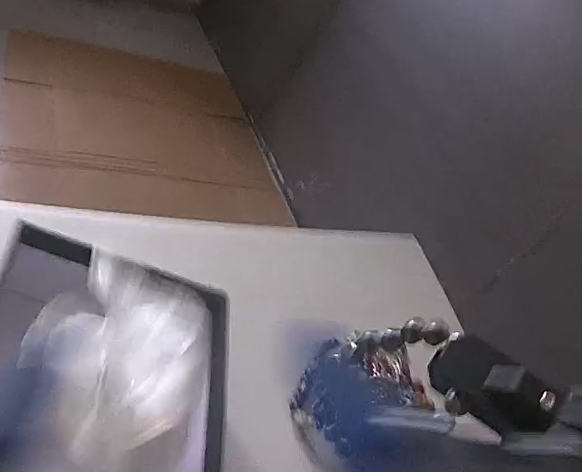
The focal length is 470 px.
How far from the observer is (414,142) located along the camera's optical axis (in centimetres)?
92.2

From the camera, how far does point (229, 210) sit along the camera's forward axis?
3.532ft

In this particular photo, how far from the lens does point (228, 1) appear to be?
4.811ft

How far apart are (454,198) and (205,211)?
1.730ft

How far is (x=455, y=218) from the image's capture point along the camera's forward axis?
846 mm

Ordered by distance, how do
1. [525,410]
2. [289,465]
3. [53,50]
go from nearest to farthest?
[525,410] < [289,465] < [53,50]

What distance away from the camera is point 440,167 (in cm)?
87.4

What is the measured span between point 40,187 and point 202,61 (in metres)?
0.82

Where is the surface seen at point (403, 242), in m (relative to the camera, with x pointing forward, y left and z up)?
(0.479, -0.117, -0.008)

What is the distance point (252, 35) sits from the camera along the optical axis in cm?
136.1

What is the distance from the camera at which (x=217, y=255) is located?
0.33 m

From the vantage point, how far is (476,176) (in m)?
0.81

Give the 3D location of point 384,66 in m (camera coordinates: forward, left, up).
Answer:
(0.980, -0.218, 0.362)

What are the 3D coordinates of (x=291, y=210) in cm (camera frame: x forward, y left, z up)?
(120.2, -0.1, 6.5)

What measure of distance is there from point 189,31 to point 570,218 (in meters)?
1.38

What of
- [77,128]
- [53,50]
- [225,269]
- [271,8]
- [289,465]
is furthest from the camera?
[271,8]

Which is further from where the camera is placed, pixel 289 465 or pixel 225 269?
pixel 225 269

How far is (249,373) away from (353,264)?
0.531 feet

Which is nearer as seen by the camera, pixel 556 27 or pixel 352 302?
pixel 352 302

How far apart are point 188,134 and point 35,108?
1.289 feet

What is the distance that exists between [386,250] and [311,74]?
82.5cm

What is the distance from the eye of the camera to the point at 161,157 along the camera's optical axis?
1.06 meters

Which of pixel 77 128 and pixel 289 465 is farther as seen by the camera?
pixel 77 128
